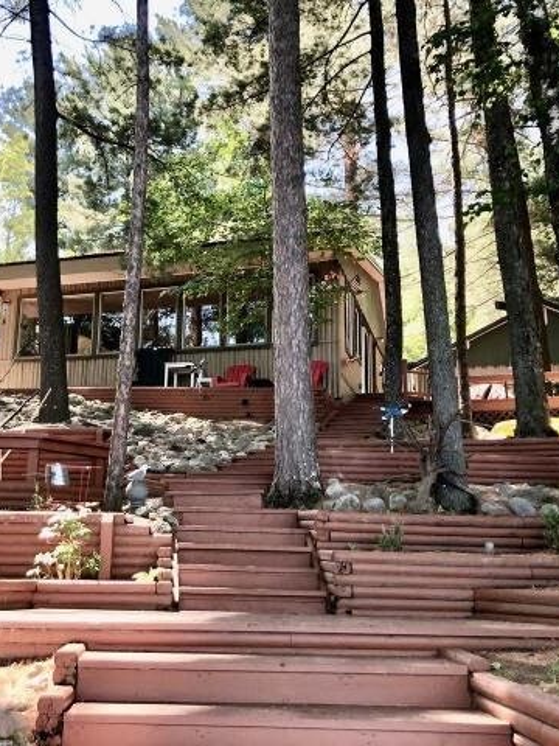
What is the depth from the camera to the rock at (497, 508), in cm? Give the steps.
Edges: (477, 508), (512, 511)
Actual size parallel to the image plane ≈ 34.7 cm
Size in pixels = sqrt((512 - 477)^2 + (511 - 508)^2) = 35 px
Focal length ≈ 660 px
Depth = focal length * actual size / size in pixels = 660 * 34.7 / 35 = 654.3 cm
